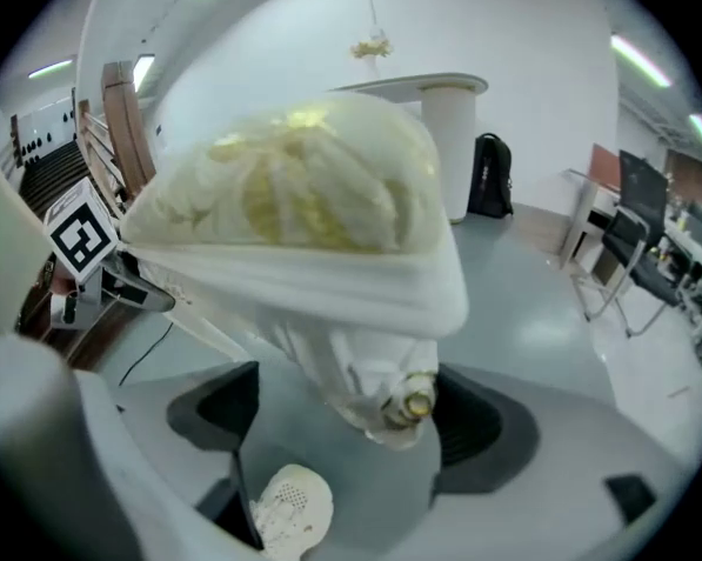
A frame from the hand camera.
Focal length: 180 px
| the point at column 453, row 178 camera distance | 76 cm |
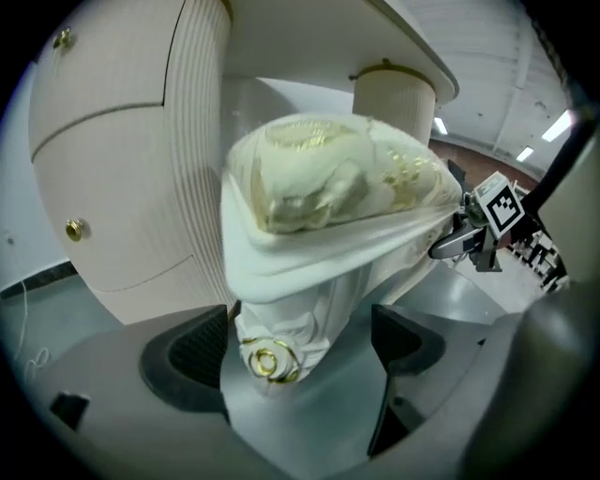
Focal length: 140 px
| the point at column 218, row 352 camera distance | 7 cm |
